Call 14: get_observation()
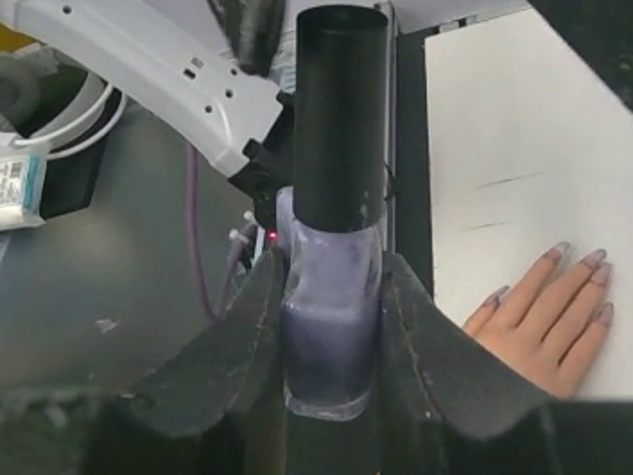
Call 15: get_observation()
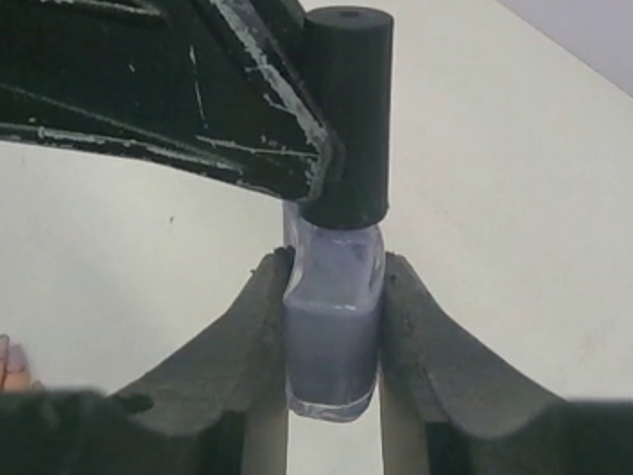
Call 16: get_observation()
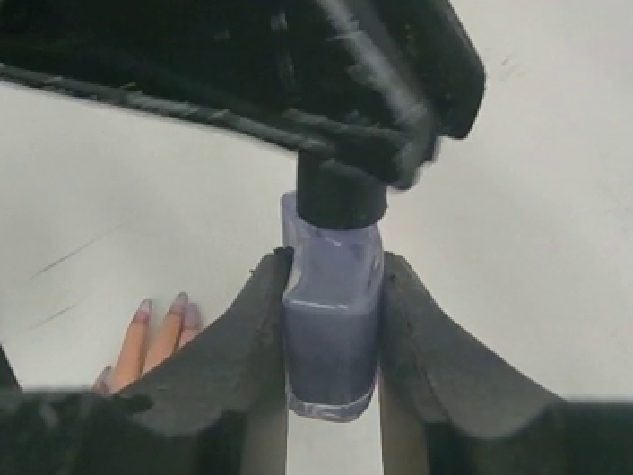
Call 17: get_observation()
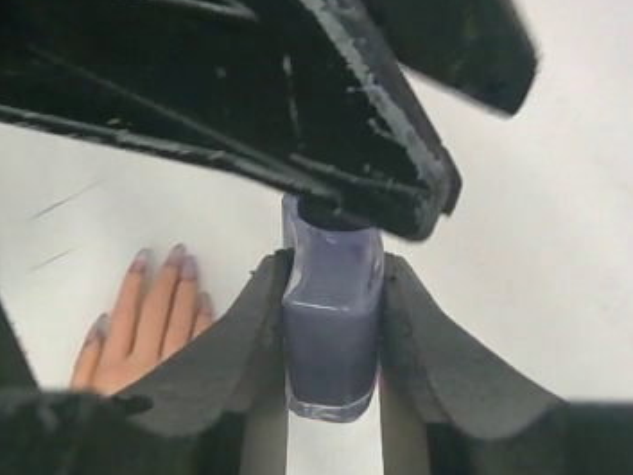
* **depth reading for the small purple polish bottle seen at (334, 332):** 4.6 inches
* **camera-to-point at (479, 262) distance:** 20.5 inches
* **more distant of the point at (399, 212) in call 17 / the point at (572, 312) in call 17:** the point at (572, 312) in call 17
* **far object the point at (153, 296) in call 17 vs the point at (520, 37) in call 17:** the point at (153, 296) in call 17
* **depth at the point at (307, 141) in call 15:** 4.3 inches
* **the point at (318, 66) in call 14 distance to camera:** 4.0 inches
